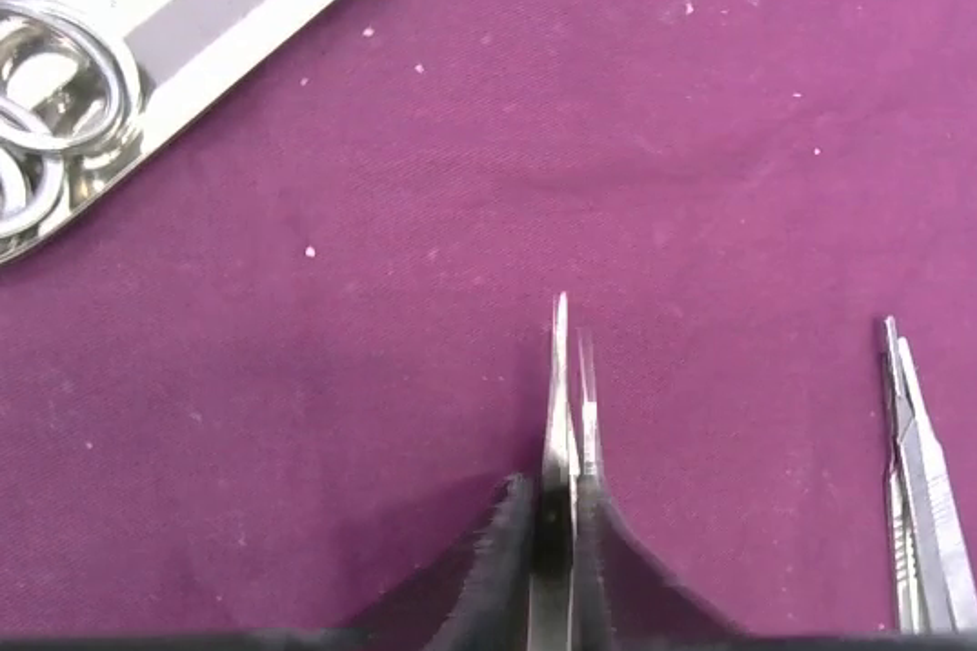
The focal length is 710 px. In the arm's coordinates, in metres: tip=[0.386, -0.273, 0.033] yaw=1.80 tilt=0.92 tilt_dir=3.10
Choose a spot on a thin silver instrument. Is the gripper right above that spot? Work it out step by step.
Thin silver instrument: at (936, 591)
Where the gripper would land: (535, 479)
Error right in the picture ≈ 0.122 m
Error up in the picture ≈ -0.038 m
Picture right, in the arm's axes = (cos(yaw), sin(yaw)) = (cos(1.80), sin(1.80)) = (-0.227, 0.974)
Picture up, in the arm's axes = (-sin(yaw), cos(yaw)) = (-0.974, -0.227)
Move = error right · picture right + error up · picture up = 0.122 · (-0.227, 0.974) + (-0.038) · (-0.974, -0.227) = (0.009, 0.127) m
Target = tip + move = (0.386, -0.273) + (0.009, 0.127) = (0.395, -0.146) m
Length of the move = √(0.009² + 0.127²) = 0.127 m
Lined up (within 0.02 m)? 0.127 ≥ 0.02, so no
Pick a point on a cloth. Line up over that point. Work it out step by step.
Cloth: at (761, 142)
Where the gripper would land: (535, 479)
Error right in the picture ≈ 0.060 m
Error up in the picture ≈ 0.086 m
Picture right, in the arm's axes = (cos(yaw), sin(yaw)) = (cos(1.80), sin(1.80)) = (-0.227, 0.974)
Picture up, in the arm's axes = (-sin(yaw), cos(yaw)) = (-0.974, -0.227)
Move = error right · picture right + error up · picture up = 0.060 · (-0.227, 0.974) + 0.086 · (-0.974, -0.227) = (-0.097, 0.039) m
Target = tip + move = (0.386, -0.273) + (-0.097, 0.039) = (0.289, -0.234) m
Length of the move = √((-0.097)² + 0.039²) = 0.105 m
Lined up before the move (within 0.02 m)? 0.105 ≥ 0.02, so no
